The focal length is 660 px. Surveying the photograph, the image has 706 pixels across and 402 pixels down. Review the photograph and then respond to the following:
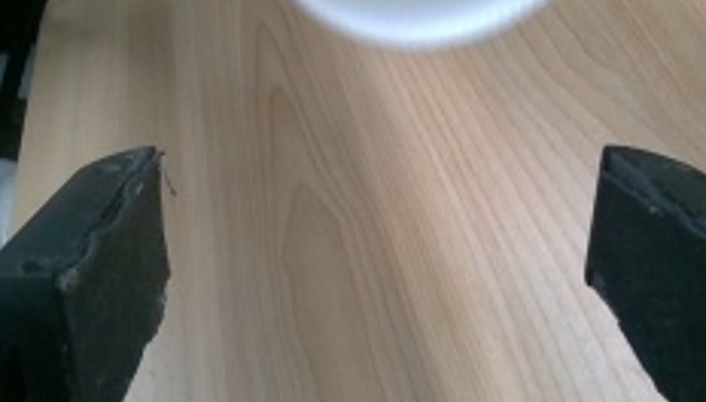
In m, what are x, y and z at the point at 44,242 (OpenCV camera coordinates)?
(-0.034, 0.005, 0.072)

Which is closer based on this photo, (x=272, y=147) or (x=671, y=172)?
(x=671, y=172)

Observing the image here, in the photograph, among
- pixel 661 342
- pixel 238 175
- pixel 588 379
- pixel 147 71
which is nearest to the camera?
pixel 661 342

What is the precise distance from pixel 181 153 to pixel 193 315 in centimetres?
8.0

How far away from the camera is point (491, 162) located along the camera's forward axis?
247mm

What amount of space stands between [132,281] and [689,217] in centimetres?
6.7

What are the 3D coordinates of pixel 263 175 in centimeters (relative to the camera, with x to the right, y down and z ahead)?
(-3.7, -1.1, 26.6)

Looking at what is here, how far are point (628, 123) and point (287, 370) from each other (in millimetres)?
150

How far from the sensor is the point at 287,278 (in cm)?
23.5

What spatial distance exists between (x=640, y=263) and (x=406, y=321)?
0.444 feet

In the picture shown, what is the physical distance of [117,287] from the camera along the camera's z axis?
79mm

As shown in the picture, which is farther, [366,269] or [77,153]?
[77,153]

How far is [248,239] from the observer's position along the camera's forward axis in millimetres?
249

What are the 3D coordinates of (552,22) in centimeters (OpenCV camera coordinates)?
(8.5, -7.7, 28.3)

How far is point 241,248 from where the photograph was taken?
247mm

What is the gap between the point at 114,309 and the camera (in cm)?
7.8

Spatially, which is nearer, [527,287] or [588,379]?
[588,379]

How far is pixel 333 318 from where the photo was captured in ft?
0.729

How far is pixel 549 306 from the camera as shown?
8.26 inches

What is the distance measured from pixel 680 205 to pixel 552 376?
0.129m

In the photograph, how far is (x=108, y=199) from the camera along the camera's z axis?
0.267 ft

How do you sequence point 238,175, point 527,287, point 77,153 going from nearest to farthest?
point 527,287
point 238,175
point 77,153

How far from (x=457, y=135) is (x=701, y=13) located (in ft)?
0.373
